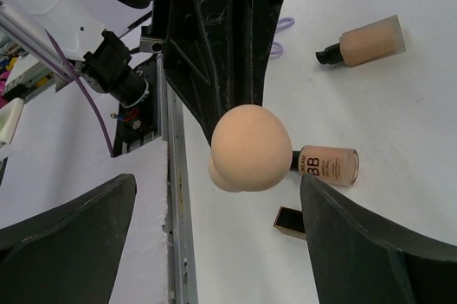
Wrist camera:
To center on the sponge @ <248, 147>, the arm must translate right.
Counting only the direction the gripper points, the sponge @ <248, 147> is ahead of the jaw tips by 5 mm.
